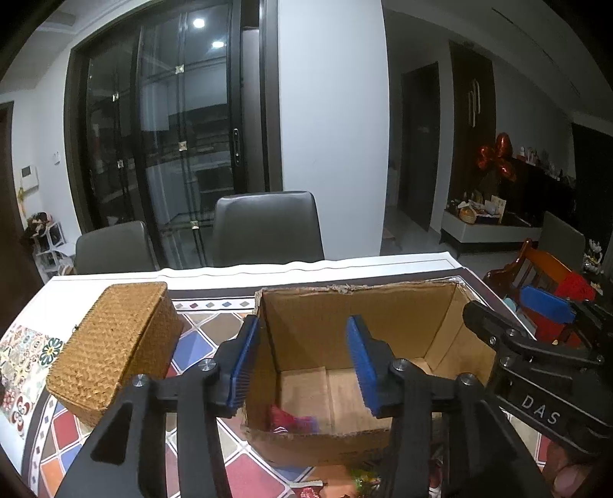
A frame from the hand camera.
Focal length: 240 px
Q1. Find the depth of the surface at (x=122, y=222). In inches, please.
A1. 54.2

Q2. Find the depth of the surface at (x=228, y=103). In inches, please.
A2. 41.7

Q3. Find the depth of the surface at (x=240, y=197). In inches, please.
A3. 32.1

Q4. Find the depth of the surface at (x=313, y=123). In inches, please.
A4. 42.4

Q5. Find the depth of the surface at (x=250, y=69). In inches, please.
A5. 38.3

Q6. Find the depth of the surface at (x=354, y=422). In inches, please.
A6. 9.2

